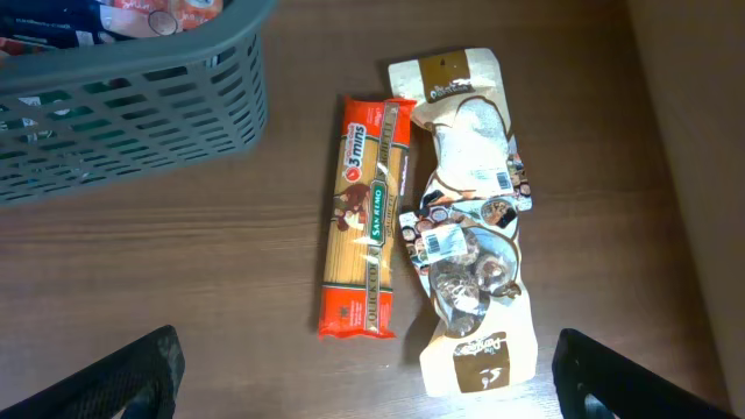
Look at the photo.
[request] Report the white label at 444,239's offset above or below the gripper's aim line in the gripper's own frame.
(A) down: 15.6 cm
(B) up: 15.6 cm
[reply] A
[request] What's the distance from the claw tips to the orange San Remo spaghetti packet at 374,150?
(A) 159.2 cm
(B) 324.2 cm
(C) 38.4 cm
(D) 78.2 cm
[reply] C
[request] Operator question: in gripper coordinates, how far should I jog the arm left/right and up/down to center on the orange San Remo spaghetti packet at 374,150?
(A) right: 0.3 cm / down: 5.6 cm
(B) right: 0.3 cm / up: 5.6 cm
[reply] A
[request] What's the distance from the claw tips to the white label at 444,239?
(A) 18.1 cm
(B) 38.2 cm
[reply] B
